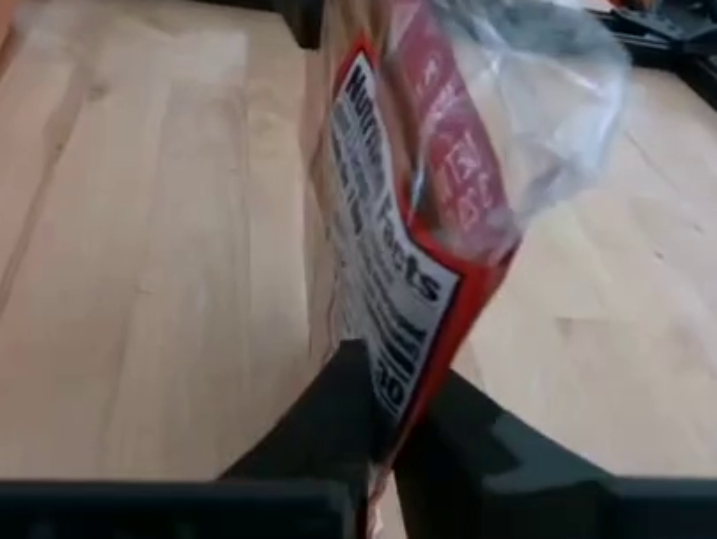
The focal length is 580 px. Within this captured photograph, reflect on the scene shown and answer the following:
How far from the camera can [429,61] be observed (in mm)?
78

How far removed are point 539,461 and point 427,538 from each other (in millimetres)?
22

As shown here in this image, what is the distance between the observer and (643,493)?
36 mm

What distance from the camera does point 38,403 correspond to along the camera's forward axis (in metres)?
0.182

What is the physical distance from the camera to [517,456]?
64 millimetres

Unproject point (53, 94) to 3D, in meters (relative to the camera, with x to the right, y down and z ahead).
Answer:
(-0.170, -0.098, 0.305)

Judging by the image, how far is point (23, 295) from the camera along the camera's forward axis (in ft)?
0.687

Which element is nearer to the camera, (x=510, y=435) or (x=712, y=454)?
(x=510, y=435)

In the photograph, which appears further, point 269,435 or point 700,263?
point 700,263

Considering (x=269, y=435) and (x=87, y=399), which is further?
(x=87, y=399)

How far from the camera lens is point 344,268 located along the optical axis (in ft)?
0.339

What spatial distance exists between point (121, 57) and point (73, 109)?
67 millimetres

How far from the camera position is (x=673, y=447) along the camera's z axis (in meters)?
0.234

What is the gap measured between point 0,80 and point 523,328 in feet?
1.006

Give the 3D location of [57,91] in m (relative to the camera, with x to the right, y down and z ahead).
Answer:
(-0.170, -0.101, 0.309)

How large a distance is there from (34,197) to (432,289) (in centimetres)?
23.5

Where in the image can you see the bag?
[523, 64]

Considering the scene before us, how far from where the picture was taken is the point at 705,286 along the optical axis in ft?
1.040
